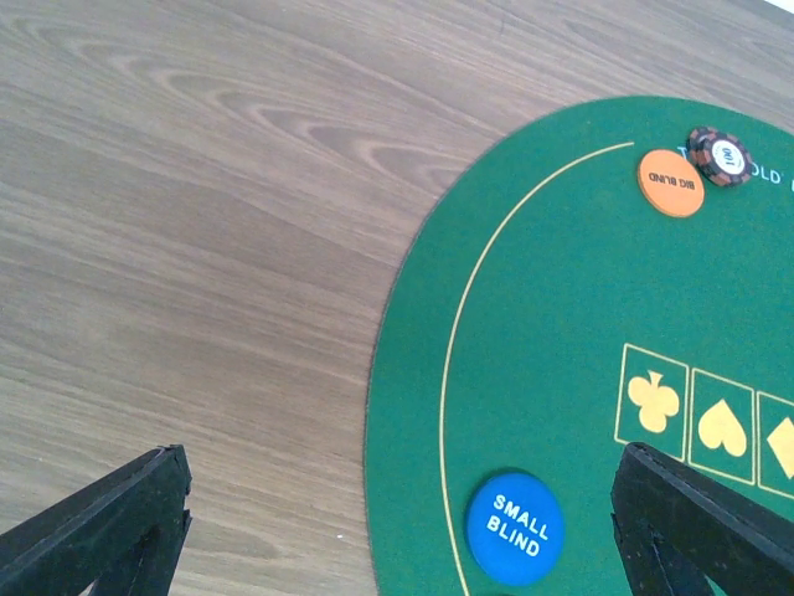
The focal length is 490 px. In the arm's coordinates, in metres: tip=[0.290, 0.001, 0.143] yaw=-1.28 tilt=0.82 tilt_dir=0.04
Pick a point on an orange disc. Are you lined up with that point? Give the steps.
Orange disc: pixel (671, 183)
Going straight down, the gripper lands at: (323, 479)
Error right in the image: about 0.219 m
Error up in the image: about 0.179 m
Image right, in the arm's axes = (cos(yaw), sin(yaw)) = (cos(-1.28), sin(-1.28)) = (0.287, -0.958)
Image up, in the arm's axes = (-sin(yaw), cos(yaw)) = (0.958, 0.287)
Move = error right * image right + error up * image up = 0.219 * (0.287, -0.958) + 0.179 * (0.958, 0.287) = (0.234, -0.158) m
Goal = tip + move = (0.290, 0.001) + (0.234, -0.158) = (0.524, -0.157) m
Distance to move = sqrt(0.234^2 + (-0.158)^2) = 0.282 m
Lined up (within 0.02 m)? 0.282 >= 0.02, so no
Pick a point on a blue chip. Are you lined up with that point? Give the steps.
Blue chip: pixel (514, 520)
Going straight down, the gripper lands at: (323, 479)
Error right in the image: about 0.088 m
Error up in the image: about -0.019 m
Image right, in the arm's axes = (cos(yaw), sin(yaw)) = (cos(-1.28), sin(-1.28)) = (0.287, -0.958)
Image up, in the arm's axes = (-sin(yaw), cos(yaw)) = (0.958, 0.287)
Move = error right * image right + error up * image up = 0.088 * (0.287, -0.958) + (-0.019) * (0.958, 0.287) = (0.007, -0.090) m
Goal = tip + move = (0.290, 0.001) + (0.007, -0.090) = (0.297, -0.089) m
Distance to move = sqrt(0.007^2 + (-0.090)^2) = 0.090 m
Lined up (within 0.02 m)? 0.090 >= 0.02, so no
